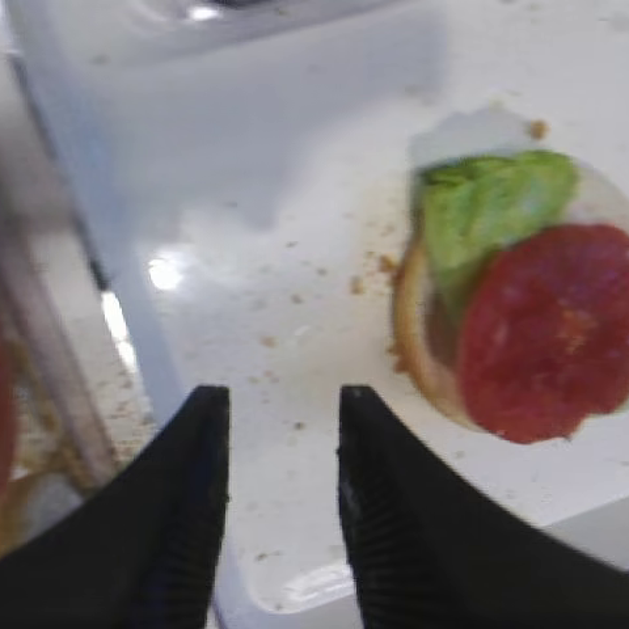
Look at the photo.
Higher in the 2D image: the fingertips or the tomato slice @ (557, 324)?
the tomato slice @ (557, 324)
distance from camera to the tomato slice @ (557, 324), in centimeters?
around 18.9 cm
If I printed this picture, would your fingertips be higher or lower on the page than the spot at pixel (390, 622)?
higher
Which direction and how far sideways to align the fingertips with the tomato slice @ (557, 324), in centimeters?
right: 8.1 cm
